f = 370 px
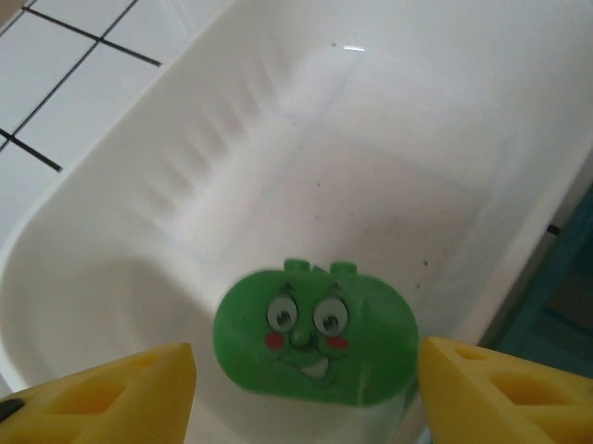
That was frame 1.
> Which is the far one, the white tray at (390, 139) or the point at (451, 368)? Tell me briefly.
The white tray at (390, 139), it's more distant.
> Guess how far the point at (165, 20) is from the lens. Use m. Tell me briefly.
Close to 0.278 m.
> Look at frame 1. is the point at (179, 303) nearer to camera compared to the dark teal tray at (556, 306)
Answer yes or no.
no
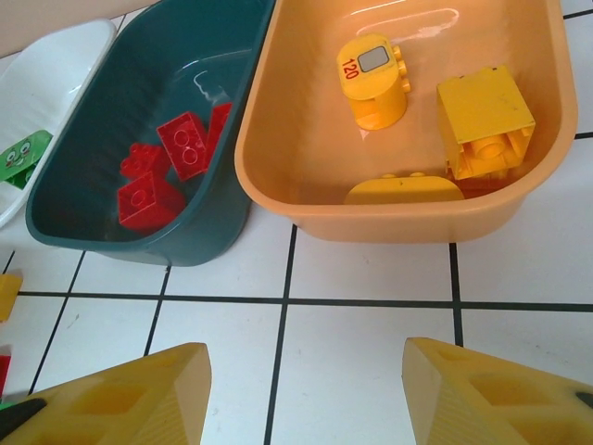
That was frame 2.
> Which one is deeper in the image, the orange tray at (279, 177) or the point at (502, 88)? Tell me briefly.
I'd go with the orange tray at (279, 177).
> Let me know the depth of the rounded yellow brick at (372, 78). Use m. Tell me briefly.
Approximately 0.237 m.
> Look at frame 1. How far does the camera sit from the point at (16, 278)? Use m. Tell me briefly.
Around 0.143 m.
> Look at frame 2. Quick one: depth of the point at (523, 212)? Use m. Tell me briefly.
It's about 0.202 m away.
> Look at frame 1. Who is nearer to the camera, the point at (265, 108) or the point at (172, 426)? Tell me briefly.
The nearer one is the point at (172, 426).
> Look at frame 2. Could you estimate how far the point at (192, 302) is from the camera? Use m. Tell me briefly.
Estimated at 0.256 m.
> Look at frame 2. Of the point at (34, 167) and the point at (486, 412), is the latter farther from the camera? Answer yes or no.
no
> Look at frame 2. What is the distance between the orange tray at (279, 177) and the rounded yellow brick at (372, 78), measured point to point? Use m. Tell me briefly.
Roughly 0.088 m in a straight line.
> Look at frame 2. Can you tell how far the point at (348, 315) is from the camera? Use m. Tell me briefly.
Maybe 0.212 m.
